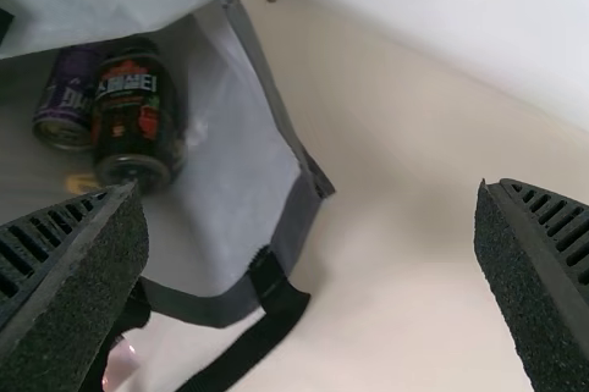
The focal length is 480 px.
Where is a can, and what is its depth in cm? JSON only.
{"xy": [137, 139], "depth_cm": 40.0}
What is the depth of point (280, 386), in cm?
33.5
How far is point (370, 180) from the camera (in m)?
0.420
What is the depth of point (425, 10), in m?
0.452
